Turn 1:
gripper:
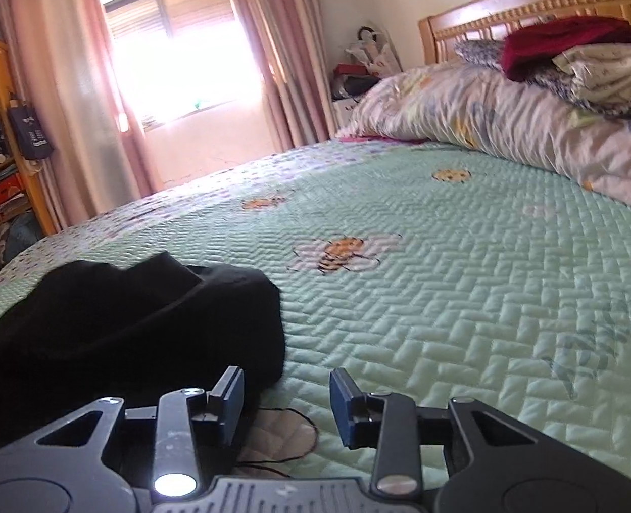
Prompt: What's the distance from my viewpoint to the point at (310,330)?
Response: The distance from the camera to the point at (310,330) is 30.5 centimeters.

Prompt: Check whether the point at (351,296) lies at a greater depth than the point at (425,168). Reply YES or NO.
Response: NO

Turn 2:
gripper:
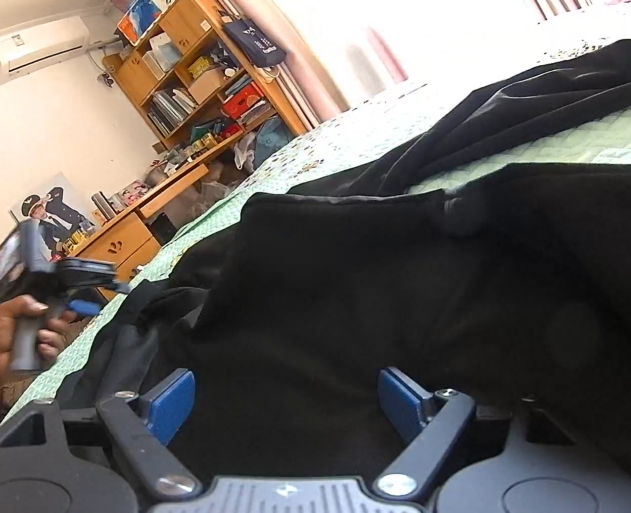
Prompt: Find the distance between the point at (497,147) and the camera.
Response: Measured from the camera, the point at (497,147) is 28.1 centimeters away.

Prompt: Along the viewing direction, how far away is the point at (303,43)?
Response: The distance from the camera to the point at (303,43) is 213.1 centimeters.

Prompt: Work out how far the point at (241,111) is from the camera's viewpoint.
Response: Measured from the camera, the point at (241,111) is 226.1 centimeters away.

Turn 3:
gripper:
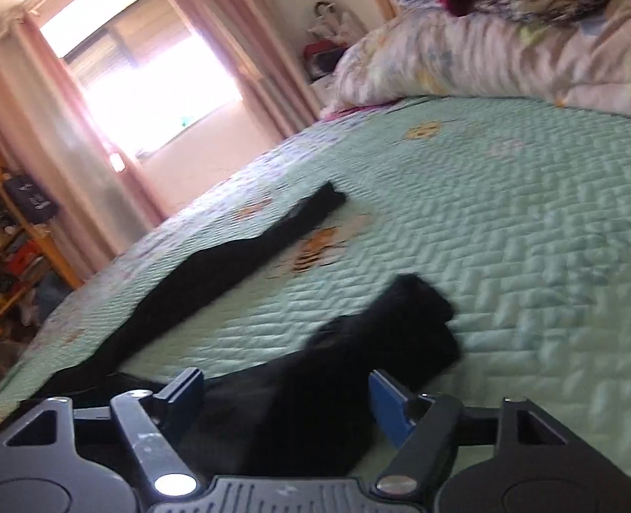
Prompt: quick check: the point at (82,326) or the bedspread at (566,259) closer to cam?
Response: Of the point at (82,326) and the bedspread at (566,259), the one in front from the camera's view is the bedspread at (566,259).

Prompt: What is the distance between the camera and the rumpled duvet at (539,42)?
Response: From where the picture was taken, the rumpled duvet at (539,42) is about 38.1 centimeters away.

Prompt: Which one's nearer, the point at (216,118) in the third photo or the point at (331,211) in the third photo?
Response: Of the point at (216,118) in the third photo and the point at (331,211) in the third photo, the camera is closer to the point at (331,211) in the third photo.

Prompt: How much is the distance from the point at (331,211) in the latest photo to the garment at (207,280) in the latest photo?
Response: As the crow flies, the point at (331,211) in the latest photo to the garment at (207,280) in the latest photo is 19.2 centimeters.

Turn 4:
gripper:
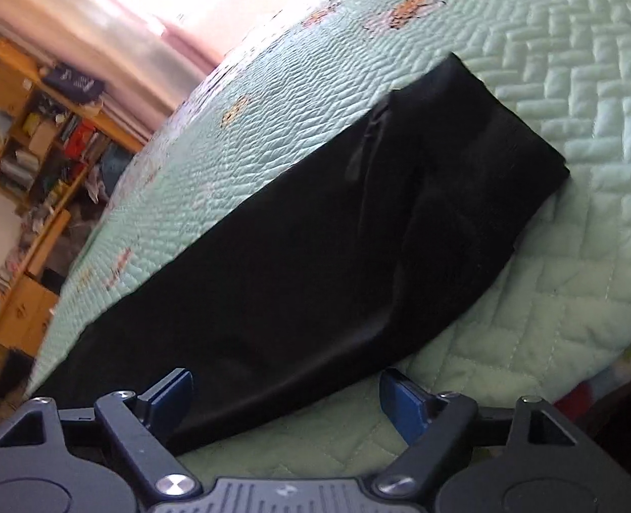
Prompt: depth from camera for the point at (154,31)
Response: Seen from the camera, the point at (154,31) lies at a depth of 200.6 centimeters.

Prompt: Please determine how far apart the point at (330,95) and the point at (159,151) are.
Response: The 3D distance between the point at (330,95) and the point at (159,151) comes to 99.7 centimeters.

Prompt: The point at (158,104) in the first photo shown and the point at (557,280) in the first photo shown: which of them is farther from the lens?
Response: In terms of distance to the camera, between the point at (158,104) in the first photo shown and the point at (557,280) in the first photo shown the larger belongs to the point at (158,104) in the first photo shown.

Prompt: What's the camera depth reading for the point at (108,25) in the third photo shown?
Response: Looking through the camera, the point at (108,25) in the third photo shown is about 219.6 centimeters away.

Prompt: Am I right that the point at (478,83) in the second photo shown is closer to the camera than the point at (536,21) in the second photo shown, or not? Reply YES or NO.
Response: YES

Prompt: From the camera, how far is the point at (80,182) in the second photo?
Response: Looking through the camera, the point at (80,182) in the second photo is about 199.1 centimeters away.

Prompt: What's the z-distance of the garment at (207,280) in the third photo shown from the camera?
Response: The garment at (207,280) in the third photo shown lies at roughly 49.4 centimeters from the camera.

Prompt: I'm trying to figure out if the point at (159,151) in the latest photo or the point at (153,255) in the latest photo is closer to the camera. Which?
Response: Between the point at (153,255) in the latest photo and the point at (159,151) in the latest photo, the nearer to the camera turns out to be the point at (153,255) in the latest photo.

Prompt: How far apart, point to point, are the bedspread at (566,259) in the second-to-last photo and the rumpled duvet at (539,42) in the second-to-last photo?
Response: The real-world distance between the bedspread at (566,259) in the second-to-last photo and the rumpled duvet at (539,42) in the second-to-last photo is approximately 37.1 centimeters.

